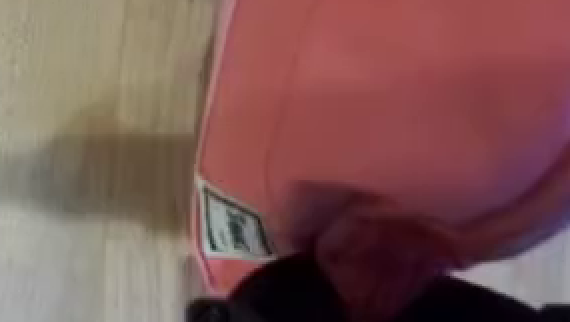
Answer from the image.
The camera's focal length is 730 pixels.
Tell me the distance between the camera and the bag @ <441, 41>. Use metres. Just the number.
0.171
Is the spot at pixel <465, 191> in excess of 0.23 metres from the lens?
no
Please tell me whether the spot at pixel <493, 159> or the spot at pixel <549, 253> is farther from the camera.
spot at pixel <549, 253>
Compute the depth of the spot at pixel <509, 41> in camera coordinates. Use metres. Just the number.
0.164
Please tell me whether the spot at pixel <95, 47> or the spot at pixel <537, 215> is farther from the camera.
spot at pixel <95, 47>
